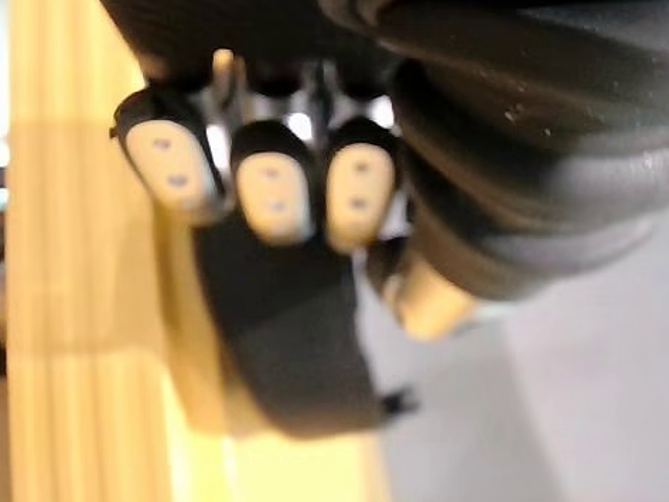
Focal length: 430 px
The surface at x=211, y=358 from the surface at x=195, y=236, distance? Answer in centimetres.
3.5 cm or so.
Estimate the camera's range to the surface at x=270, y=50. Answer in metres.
Looks like 0.072 m.
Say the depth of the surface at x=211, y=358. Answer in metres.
The surface at x=211, y=358 sits about 0.117 m away.
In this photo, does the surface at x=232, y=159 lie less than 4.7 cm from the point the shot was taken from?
no
